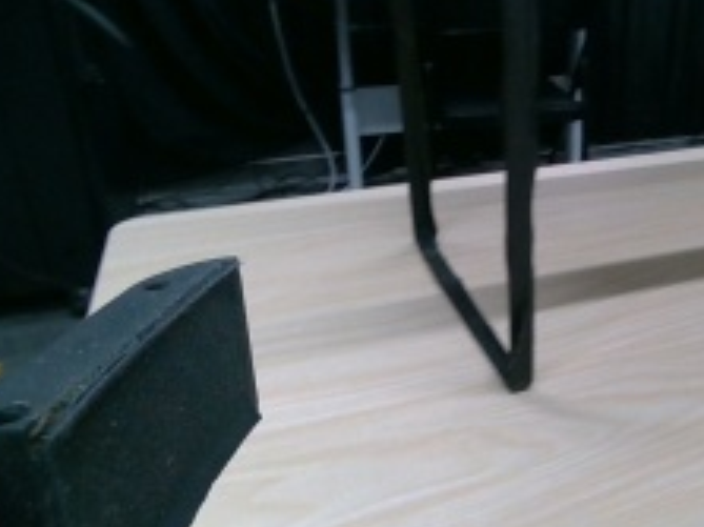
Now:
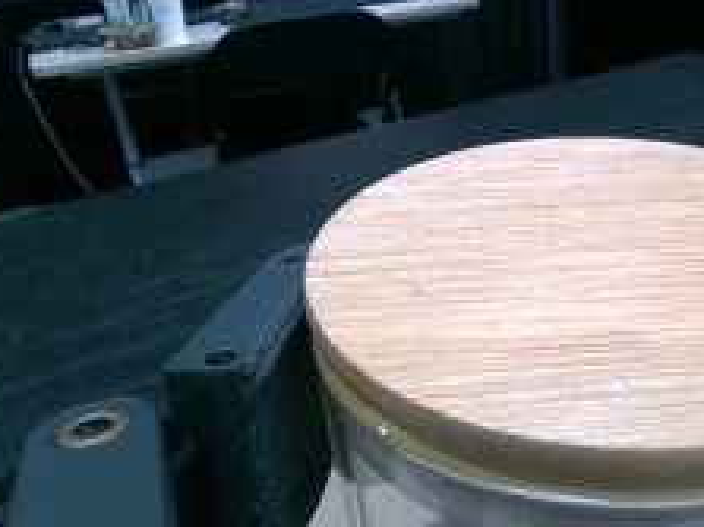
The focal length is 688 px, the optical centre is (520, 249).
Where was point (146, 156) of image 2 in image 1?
[357, 84]
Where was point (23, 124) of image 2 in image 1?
[263, 45]
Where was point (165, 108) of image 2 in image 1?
[378, 43]
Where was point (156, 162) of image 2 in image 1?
[364, 92]
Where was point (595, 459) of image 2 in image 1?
moved
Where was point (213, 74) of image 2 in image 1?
[436, 6]
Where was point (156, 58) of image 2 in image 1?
out of view
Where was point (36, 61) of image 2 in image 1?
out of view
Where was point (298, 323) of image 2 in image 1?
on the gripper
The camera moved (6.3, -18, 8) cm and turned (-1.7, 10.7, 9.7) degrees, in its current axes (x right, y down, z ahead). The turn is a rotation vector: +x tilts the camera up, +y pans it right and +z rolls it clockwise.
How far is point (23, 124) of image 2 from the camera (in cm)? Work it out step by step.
In image 1: (263, 45)
Lens distortion: small
Corrected for the turn = (263, 45) rotated by (1.7, -10.7, -9.7) degrees = (63, 64)
Disparity in y = 64 - 124 = -60 px
Pixels from centre = 64 - 249 = -185 px
Depth = (focal length * move down - pixels from centre * move ahead) / disparity = (688 * (-18) - (-185) * 8) / (-60) = (-12384 - (-1480)) / (-60) = -10904 / (-60) = 181.7 cm
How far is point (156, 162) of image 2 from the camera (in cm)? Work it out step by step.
In image 1: (364, 92)
Lens distortion: small
Corrected for the turn = (364, 92) rotated by (1.7, -10.7, -9.7) degrees = (191, 101)
Disparity in y = 101 - 162 = -61 px
Pixels from centre = 101 - 249 = -148 px
Depth = (focal length * move down - pixels from centre * move ahead) / disparity = (688 * (-18) - (-148) * 8) / (-61) = (-12384 - (-1184)) / (-61) = -11200 / (-61) = 183.6 cm
